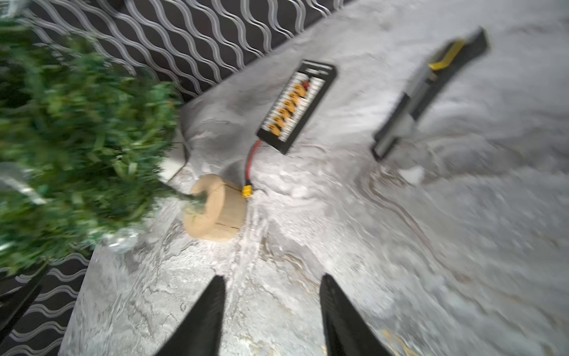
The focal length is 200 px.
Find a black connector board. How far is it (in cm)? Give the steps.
Position in the image: (301, 95)
Endpoints: (269, 144), (322, 63)
Apparent size = √((322 − 269)² + (144 − 63)²) = 97 px
True size ≈ 14.3 cm
Distance from the camera = focal length × true size / apparent size = 200 × 14.3 / 97 = 29.5 cm
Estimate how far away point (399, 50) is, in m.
0.27
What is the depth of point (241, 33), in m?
0.44
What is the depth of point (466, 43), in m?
0.20
